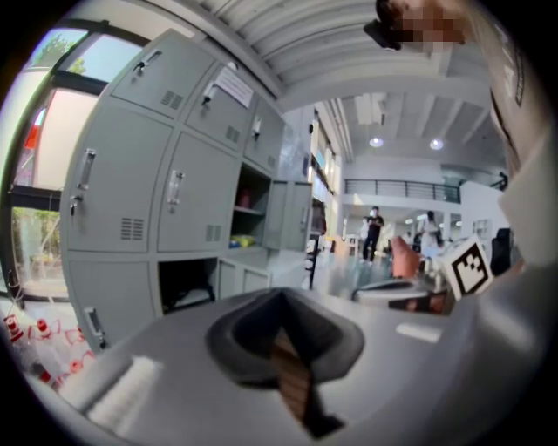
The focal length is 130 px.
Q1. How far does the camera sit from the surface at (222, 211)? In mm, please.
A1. Roughly 523 mm.

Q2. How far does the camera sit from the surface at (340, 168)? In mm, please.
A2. Roughly 5481 mm.

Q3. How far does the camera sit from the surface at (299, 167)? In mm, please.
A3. Roughly 1192 mm.

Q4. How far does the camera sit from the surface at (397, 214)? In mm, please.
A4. Roughly 4746 mm.

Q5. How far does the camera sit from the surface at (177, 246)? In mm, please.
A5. Roughly 378 mm.

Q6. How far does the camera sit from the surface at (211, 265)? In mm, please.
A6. Roughly 582 mm.

